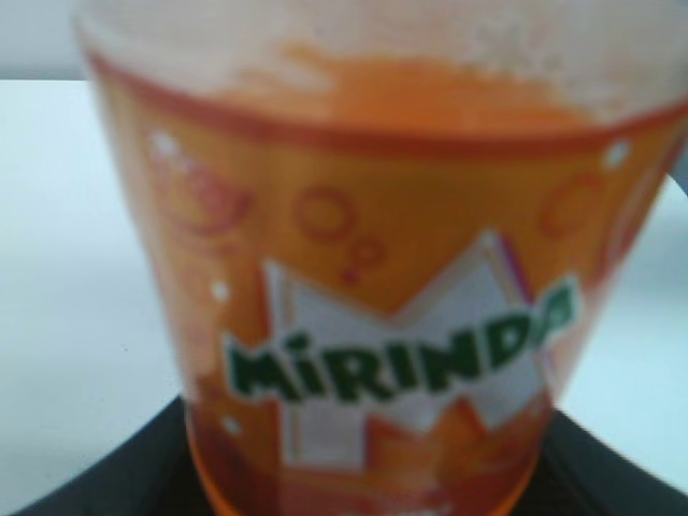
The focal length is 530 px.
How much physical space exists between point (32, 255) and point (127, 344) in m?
0.072

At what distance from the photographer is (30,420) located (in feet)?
0.642

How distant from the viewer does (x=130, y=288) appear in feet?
0.786

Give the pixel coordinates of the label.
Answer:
[398, 356]

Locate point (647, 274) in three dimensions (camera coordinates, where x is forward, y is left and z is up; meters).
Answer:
(0.270, -0.152, -0.016)

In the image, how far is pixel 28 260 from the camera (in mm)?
246

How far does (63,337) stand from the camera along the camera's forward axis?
22.1cm

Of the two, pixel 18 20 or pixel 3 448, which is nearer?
pixel 3 448

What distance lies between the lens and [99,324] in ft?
0.741

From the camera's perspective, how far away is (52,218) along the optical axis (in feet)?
0.867

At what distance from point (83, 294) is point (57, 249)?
0.031 m

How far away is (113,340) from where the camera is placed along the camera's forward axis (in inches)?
8.71

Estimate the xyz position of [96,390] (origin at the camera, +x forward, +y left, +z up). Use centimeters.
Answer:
(20.6, 9.7, -5.7)

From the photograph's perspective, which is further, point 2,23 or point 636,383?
point 2,23

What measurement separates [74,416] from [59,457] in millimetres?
15

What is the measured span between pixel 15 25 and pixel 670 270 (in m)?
0.387

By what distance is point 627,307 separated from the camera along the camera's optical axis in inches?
9.97
